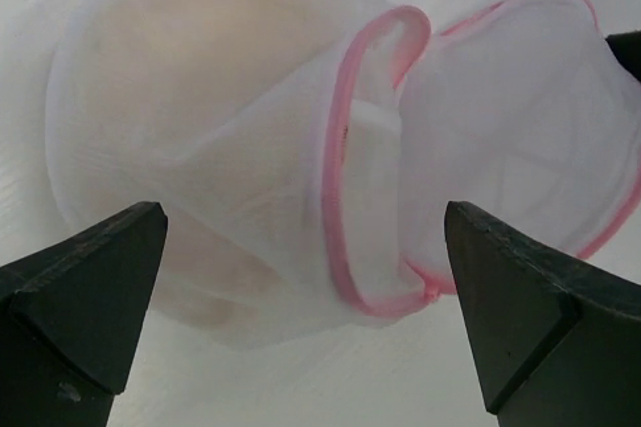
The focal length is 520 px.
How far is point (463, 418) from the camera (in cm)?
34.1
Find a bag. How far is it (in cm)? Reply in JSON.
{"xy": [235, 86], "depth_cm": 26.6}
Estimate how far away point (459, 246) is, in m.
0.137
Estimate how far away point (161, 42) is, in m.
0.253
